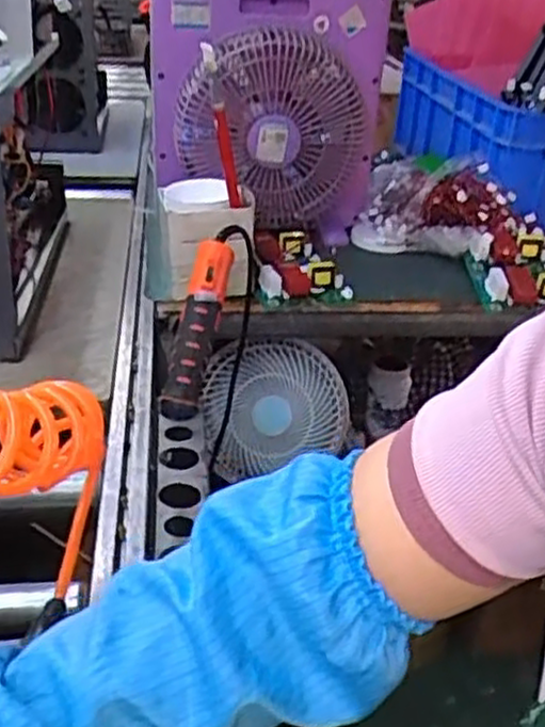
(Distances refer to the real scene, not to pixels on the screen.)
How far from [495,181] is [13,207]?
658 mm

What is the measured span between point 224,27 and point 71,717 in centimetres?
86.3

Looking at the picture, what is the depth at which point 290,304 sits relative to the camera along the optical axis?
0.980 meters

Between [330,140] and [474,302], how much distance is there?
0.294m

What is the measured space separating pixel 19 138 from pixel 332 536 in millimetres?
711

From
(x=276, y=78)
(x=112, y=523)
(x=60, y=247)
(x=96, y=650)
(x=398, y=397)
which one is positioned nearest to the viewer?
(x=96, y=650)

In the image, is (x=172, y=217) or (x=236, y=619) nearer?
(x=236, y=619)

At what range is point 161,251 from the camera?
103.3 cm

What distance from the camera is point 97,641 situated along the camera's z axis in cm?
34.7

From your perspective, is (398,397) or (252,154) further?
(398,397)

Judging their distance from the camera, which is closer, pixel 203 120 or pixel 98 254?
pixel 203 120

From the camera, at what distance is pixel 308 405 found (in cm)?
105.6

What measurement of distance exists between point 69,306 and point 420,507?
2.478ft

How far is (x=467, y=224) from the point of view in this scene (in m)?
1.128

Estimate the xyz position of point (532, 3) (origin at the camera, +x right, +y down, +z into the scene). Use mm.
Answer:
(483, -668, 1510)

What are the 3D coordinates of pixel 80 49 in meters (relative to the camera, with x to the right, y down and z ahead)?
(-0.348, -0.568, 1.452)

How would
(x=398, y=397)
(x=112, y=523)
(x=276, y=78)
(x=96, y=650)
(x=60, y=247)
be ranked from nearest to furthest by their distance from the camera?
(x=96, y=650) → (x=112, y=523) → (x=276, y=78) → (x=60, y=247) → (x=398, y=397)

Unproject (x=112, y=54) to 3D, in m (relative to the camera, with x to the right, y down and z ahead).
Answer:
(-0.434, -0.836, 2.174)

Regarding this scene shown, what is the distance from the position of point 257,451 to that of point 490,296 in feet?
1.170

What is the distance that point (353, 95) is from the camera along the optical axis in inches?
42.58

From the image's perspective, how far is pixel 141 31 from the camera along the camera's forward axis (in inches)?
93.88

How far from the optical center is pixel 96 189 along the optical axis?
1.433 m

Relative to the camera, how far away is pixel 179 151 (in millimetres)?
1040
